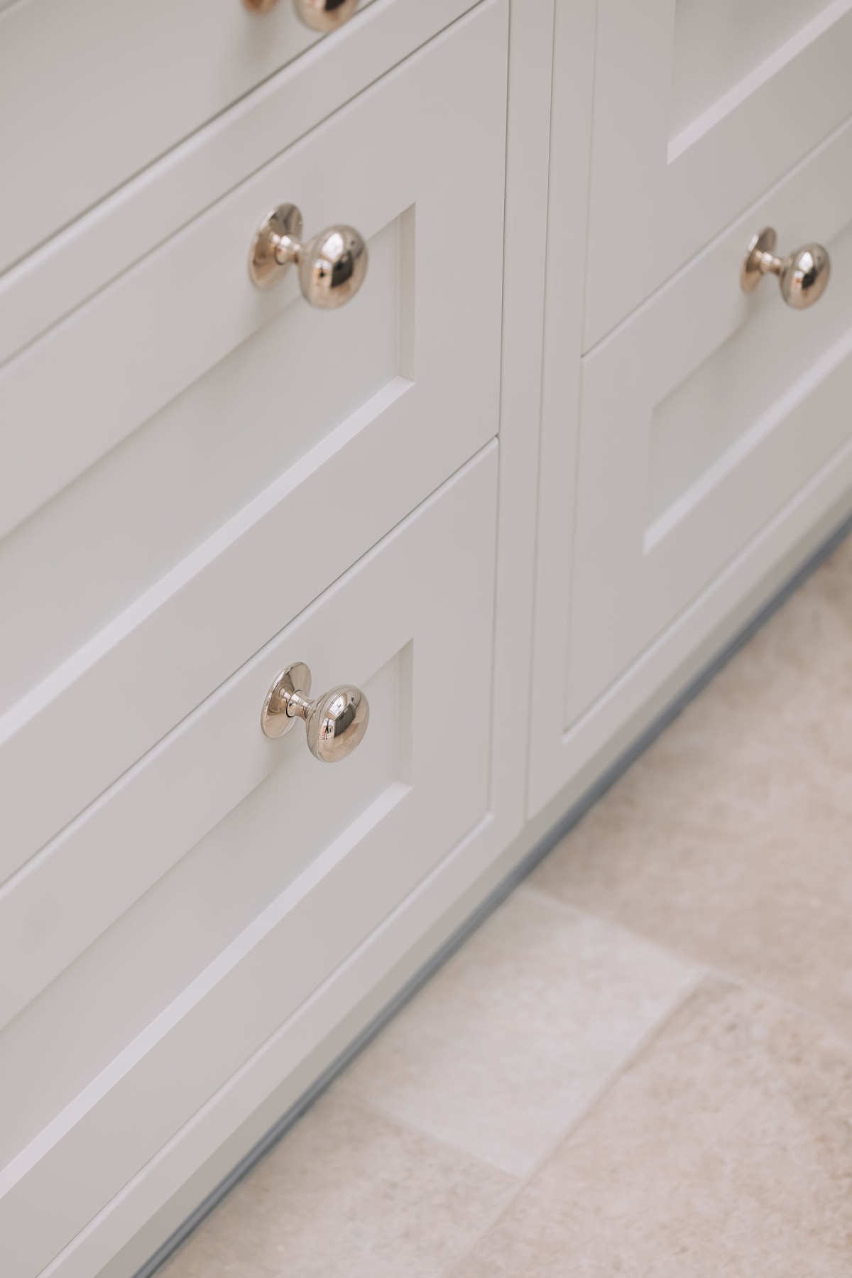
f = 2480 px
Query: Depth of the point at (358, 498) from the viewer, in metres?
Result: Depth: 0.924 m.
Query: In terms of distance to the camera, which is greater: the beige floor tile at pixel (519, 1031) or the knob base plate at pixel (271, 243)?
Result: The beige floor tile is further.
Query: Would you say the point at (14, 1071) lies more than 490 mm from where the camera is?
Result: yep
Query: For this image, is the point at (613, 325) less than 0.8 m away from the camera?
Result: nope
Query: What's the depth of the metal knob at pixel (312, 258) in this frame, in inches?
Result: That's 32.2 in.
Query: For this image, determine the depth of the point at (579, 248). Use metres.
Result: I'd estimate 0.985 m.
